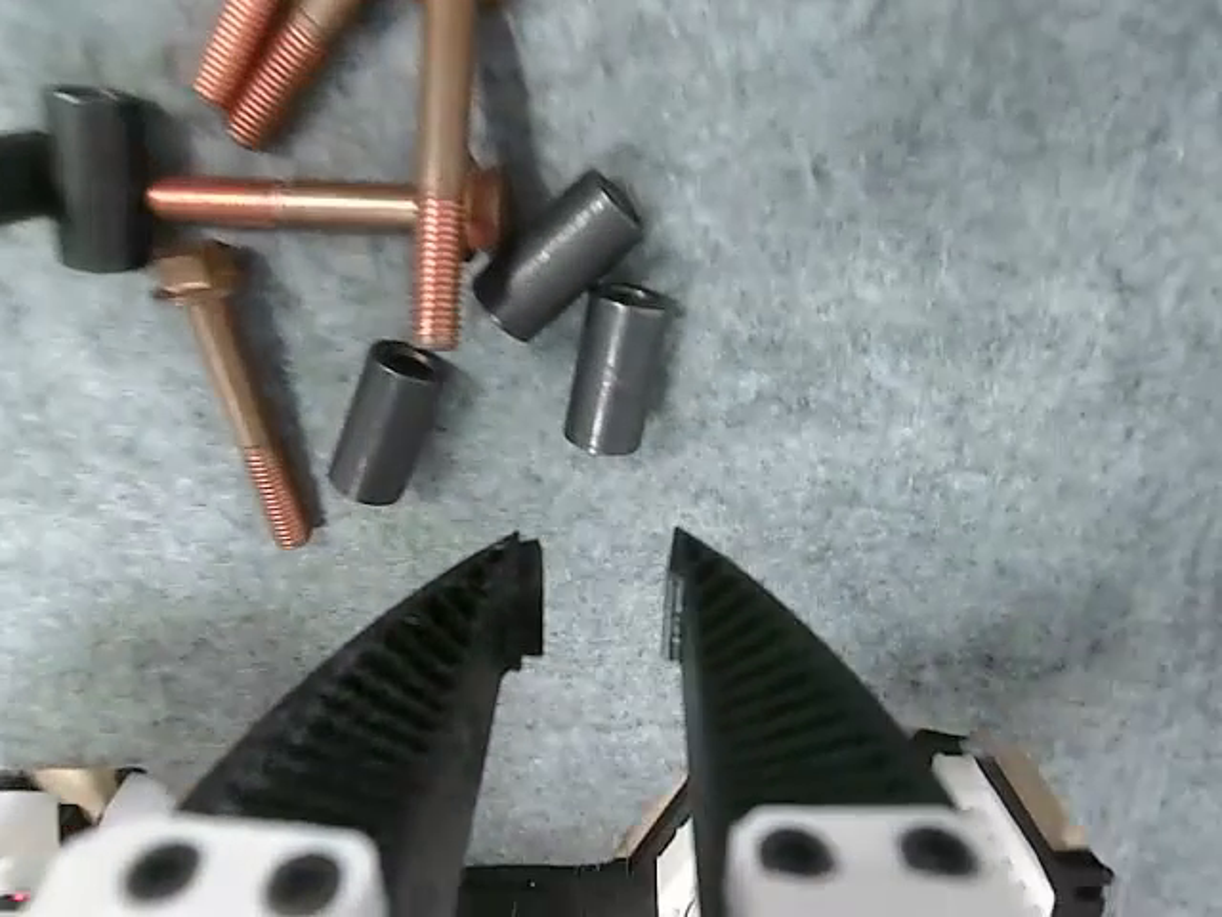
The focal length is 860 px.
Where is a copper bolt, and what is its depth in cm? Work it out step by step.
Pixel: (197, 276)
Endpoints: (188, 246), (265, 518)
Size in pixels = sqrt((265 - 188)^2 + (518 - 246)^2) = 283 px
Actual size ≈ 6.4 cm
Depth = focal length * actual size / size in pixels = 860 * 6.4 / 283 = 19.4 cm
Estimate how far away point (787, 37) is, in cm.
16.0
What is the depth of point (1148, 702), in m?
0.225
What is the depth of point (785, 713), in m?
0.097
